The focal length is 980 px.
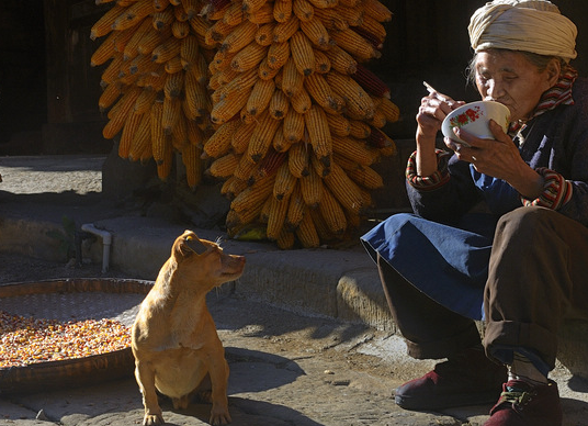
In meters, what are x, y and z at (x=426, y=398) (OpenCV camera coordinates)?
(0.42, 0.58, 3.08)

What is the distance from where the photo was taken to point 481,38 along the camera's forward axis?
2792 mm

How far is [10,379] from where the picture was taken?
11.0ft

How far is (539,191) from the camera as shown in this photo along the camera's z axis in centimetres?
261

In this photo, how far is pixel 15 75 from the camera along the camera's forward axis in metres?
10.4

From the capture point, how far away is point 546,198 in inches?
103

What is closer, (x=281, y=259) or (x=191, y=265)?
(x=191, y=265)

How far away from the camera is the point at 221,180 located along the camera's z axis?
5.42 metres

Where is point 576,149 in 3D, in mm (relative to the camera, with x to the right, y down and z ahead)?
(788, -176, 2715)

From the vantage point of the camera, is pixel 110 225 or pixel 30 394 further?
pixel 110 225

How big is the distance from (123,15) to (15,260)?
5.59ft

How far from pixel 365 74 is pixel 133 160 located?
1.75m

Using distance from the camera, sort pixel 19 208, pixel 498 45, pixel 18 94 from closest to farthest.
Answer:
pixel 498 45 → pixel 19 208 → pixel 18 94

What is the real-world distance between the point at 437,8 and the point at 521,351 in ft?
14.2

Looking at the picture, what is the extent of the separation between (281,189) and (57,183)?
3051 mm

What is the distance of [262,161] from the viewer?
4560 millimetres

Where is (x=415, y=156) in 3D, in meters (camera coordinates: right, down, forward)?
(0.38, -0.18, 3.05)

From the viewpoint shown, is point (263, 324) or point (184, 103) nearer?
point (263, 324)

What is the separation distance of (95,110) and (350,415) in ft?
20.6

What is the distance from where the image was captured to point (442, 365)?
3.12 meters

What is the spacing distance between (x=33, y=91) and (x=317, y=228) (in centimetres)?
666

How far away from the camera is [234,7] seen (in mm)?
4413

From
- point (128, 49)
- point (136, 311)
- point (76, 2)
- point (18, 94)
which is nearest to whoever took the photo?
point (136, 311)
